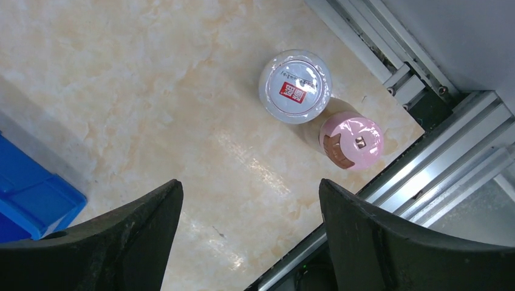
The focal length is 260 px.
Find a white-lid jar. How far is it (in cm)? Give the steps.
Position in the image: (296, 86)
Endpoints: (269, 112), (321, 61)
Apparent size = sqrt((321 - 269)^2 + (112 - 61)^2) = 73 px
Real size ≈ 5.9 cm
Depth = focal length * real size / apparent size = 260 * 5.9 / 73 = 21.0 cm
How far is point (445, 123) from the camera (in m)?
0.329
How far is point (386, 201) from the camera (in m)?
0.344
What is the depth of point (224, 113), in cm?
32.2
